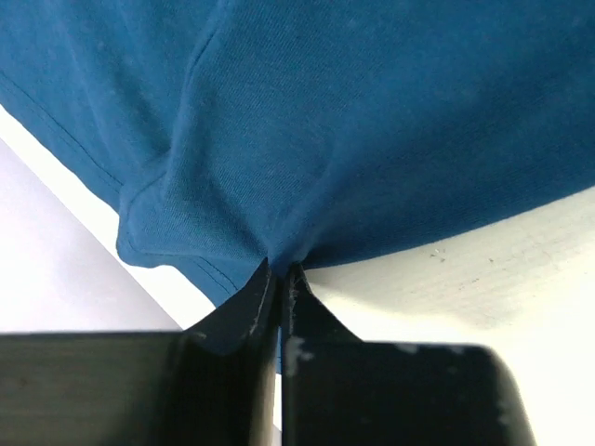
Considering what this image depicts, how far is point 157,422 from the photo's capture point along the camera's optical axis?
3.0 cm

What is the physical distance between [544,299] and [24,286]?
29.2cm

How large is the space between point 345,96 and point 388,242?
0.156ft

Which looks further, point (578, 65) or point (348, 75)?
point (348, 75)

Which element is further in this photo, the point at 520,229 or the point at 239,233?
the point at 239,233

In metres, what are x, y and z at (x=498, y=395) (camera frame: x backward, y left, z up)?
(-0.031, -0.017, -0.014)

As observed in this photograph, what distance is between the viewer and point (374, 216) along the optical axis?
114 millimetres

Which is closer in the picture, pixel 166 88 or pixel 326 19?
pixel 326 19

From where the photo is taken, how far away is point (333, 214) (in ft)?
0.382

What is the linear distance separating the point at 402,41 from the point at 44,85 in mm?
164

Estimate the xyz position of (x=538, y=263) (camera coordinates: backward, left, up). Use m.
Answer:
(-0.100, -0.067, -0.010)

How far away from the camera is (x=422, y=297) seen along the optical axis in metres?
0.127

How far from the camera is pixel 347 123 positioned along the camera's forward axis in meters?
0.101

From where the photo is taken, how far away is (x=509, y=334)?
0.385 feet

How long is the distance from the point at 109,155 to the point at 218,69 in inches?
3.50

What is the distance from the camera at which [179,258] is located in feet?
0.609

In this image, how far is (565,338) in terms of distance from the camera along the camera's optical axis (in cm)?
10.8
